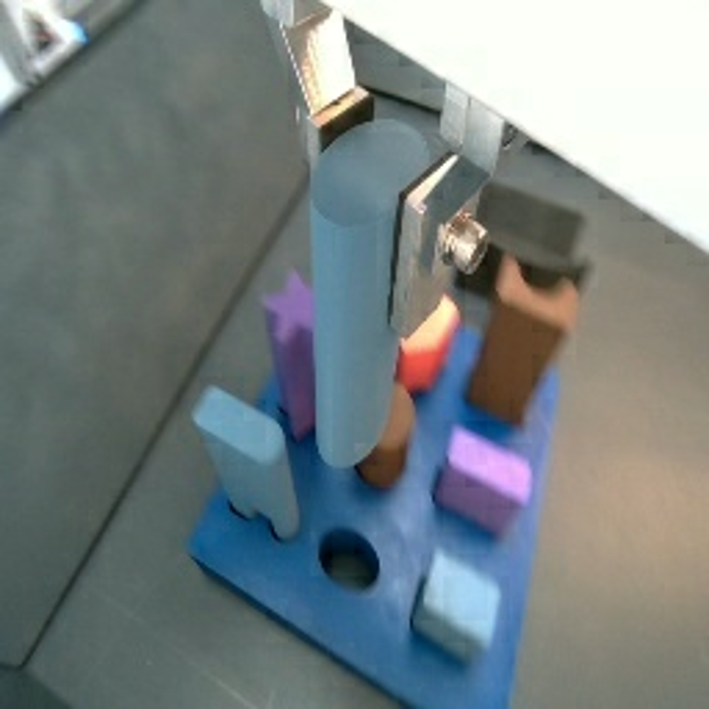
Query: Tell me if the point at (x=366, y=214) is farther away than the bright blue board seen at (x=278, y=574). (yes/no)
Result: No
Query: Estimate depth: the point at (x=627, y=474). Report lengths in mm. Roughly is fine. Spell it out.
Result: Three hundred eighty-five millimetres
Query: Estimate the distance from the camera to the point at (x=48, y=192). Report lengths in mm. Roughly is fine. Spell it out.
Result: Three hundred fifty-two millimetres
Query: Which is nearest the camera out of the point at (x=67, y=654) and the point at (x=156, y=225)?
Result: The point at (x=67, y=654)
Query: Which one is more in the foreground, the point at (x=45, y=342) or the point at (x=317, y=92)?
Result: The point at (x=317, y=92)
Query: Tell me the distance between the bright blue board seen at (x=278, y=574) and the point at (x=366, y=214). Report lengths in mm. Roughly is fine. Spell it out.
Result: Two hundred forty millimetres
